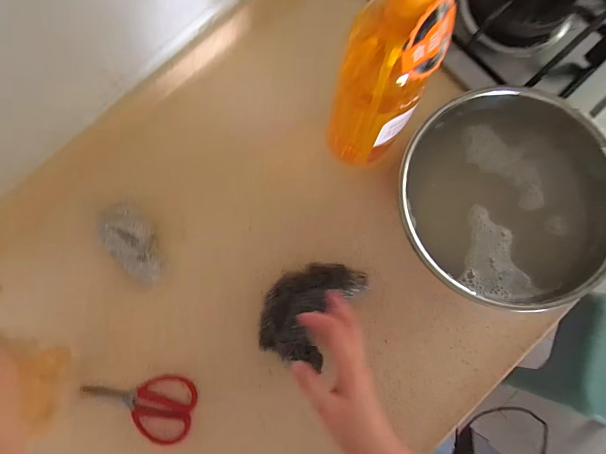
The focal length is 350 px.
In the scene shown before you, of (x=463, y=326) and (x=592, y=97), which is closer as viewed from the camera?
(x=463, y=326)

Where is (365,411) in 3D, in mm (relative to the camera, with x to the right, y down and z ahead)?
(54, 161, 308)

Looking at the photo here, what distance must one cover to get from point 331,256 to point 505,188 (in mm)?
221

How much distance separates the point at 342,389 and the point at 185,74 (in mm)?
442

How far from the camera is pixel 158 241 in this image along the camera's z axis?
1.505ft

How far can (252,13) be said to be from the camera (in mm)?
487

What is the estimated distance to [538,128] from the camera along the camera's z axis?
0.448 meters

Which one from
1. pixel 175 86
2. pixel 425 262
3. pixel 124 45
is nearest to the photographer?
pixel 425 262

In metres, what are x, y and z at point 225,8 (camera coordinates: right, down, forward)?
(-0.103, -0.290, 0.470)

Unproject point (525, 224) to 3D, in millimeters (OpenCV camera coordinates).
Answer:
(272, -3, 432)

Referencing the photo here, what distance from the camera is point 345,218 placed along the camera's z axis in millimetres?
469

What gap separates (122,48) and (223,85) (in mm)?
132

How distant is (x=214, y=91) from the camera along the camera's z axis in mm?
504

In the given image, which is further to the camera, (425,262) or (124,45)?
(124,45)

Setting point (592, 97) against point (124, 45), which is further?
point (592, 97)

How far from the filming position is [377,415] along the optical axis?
1.024 feet

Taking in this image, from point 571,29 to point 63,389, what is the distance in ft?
2.711

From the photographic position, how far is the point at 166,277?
1.505 ft

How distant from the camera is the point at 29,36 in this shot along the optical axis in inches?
13.39

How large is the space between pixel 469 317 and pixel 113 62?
538mm

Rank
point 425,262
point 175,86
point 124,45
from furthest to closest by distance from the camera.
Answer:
point 175,86 → point 124,45 → point 425,262

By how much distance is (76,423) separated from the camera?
0.430 meters

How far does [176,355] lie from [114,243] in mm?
162
